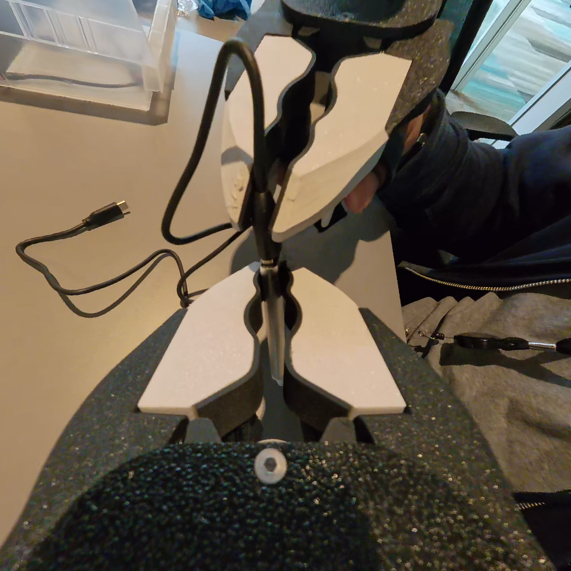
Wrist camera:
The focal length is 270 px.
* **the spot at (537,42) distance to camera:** 3715 mm
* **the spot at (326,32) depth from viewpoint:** 121 mm
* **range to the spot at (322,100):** 141 mm
